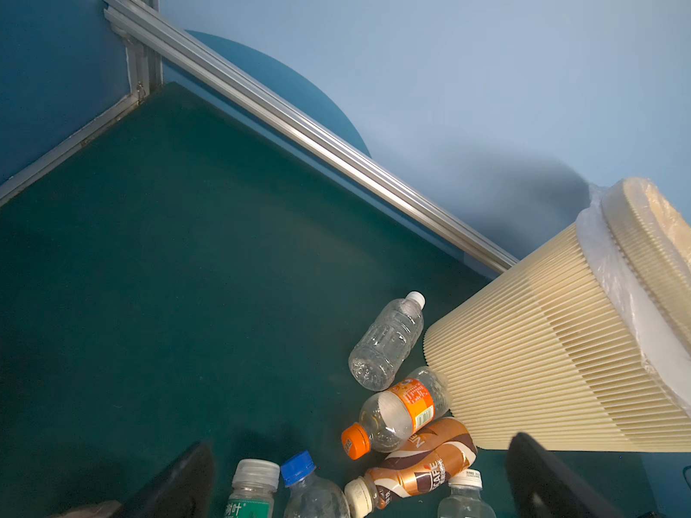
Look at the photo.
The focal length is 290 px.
The spot at pixel (602, 163) and the spot at pixel (12, 172): which one is nearer to the camera? Use a full sentence. -> Comparing the spot at pixel (602, 163) and the spot at pixel (12, 172), the smaller distance from the camera belongs to the spot at pixel (12, 172).
camera to the spot at pixel (278, 221) distance pls
Answer in cm. No need to be exact. Use a full sentence. -> Relative to the camera, the spot at pixel (278, 221) sits at a depth of 44 centimetres.
Please tell me the depth of the spot at pixel (117, 109) as seen from the camera. Answer in cm. No need to be exact. Use a full sentence. -> Looking through the camera, the spot at pixel (117, 109) is about 42 centimetres away.
Range to the spot at pixel (461, 348)? Answer in cm. No need to be exact. Use a full sentence. -> In camera coordinates, the spot at pixel (461, 348) has a depth of 38 centimetres.
Would you say the spot at pixel (434, 92) lies more than 90 centimetres from where the camera is? -> No
What depth does the camera see the spot at pixel (530, 209) at? Answer in cm. No need to be exact. Use a full sentence. -> As far as I can tell, the spot at pixel (530, 209) is 49 centimetres from the camera.
If I drew a straight line from the spot at pixel (278, 221) to the spot at pixel (461, 348), how long would it be? Answer in cm. No need to be exact. Use a full sentence. -> The distance separating the spot at pixel (278, 221) and the spot at pixel (461, 348) is roughly 31 centimetres.
